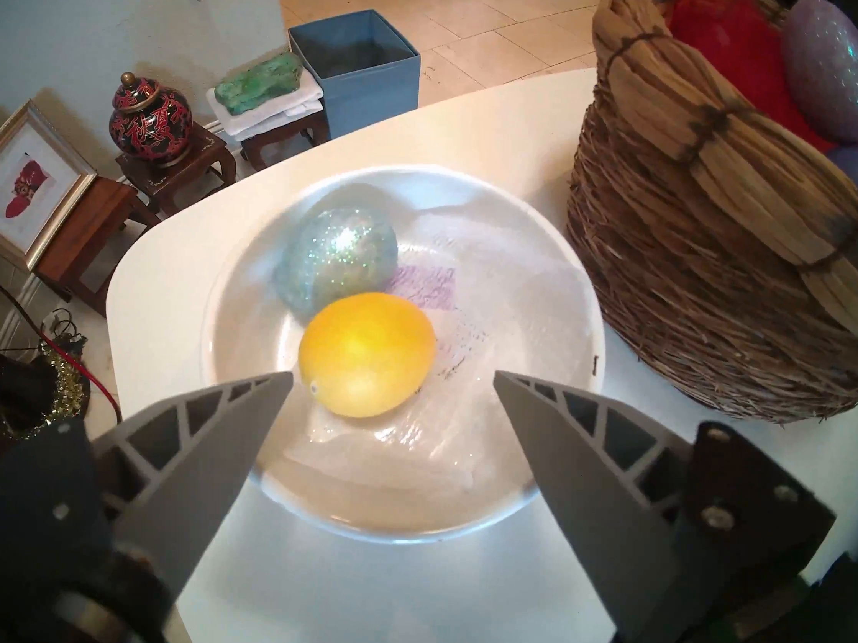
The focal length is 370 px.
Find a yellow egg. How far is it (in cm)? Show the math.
Location: (366, 355)
Endpoints: (313, 393), (423, 311)
Span in the image = sqrt((423 - 313)^2 + (393 - 311)^2) = 137 px
Physical span ≈ 4.5 cm
Depth = focal length * physical span / span in the image = 370 * 4.5 / 137 = 12.2 cm
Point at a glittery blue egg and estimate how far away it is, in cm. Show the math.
Location: (338, 254)
Endpoints: (274, 282), (393, 231)
Span in the image = sqrt((393 - 274)^2 + (282 - 231)^2) = 129 px
Physical span ≈ 5.3 cm
Depth = focal length * physical span / span in the image = 370 * 5.3 / 129 = 15.2 cm
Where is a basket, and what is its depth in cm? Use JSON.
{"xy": [689, 299], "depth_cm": 11.8}
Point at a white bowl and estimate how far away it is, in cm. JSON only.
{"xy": [569, 265], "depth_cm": 13.4}
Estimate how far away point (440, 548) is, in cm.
13.3
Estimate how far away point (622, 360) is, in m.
0.170
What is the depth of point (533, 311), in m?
0.147
